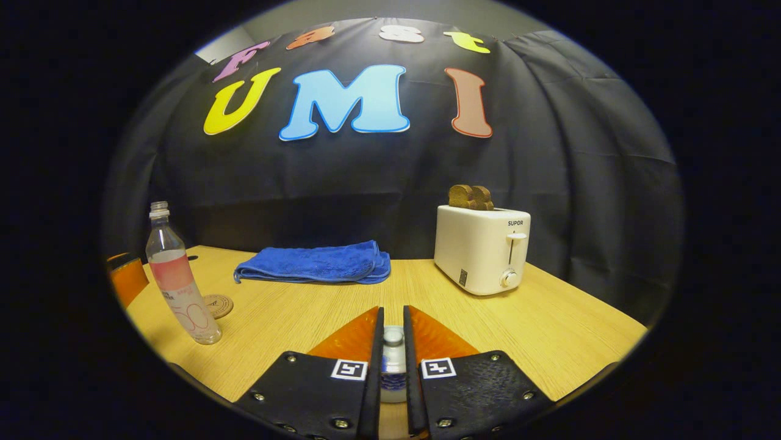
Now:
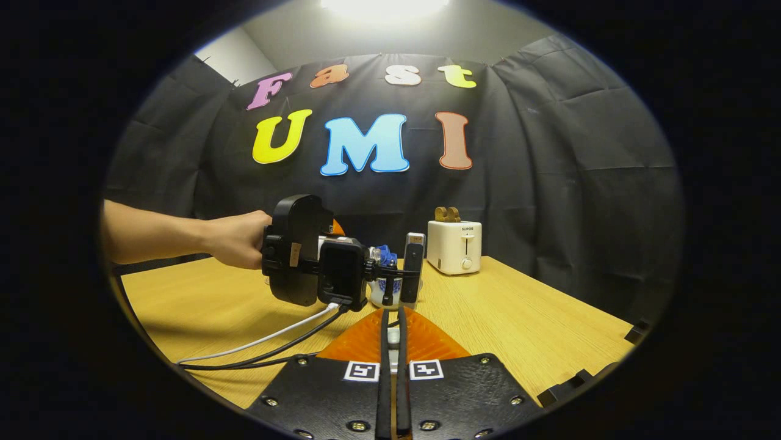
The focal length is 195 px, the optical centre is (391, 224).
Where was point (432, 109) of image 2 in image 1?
[440, 64]
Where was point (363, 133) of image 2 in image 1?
[345, 85]
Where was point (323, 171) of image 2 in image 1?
[283, 135]
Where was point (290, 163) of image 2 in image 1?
[243, 131]
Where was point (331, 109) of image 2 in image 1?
[305, 65]
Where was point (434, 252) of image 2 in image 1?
[453, 256]
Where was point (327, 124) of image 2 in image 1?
[296, 79]
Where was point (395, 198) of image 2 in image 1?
[388, 171]
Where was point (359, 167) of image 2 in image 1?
[334, 127]
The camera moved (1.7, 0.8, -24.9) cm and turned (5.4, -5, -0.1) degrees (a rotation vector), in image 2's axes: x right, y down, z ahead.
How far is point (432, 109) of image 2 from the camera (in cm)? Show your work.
Match in image 1: (440, 64)
Lens distortion: too large to triangulate
Depth by eye ≈ 72.1 cm
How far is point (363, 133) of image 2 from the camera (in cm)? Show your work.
Match in image 1: (345, 85)
Lens distortion: too large to triangulate
Depth by eye ≈ 71.9 cm
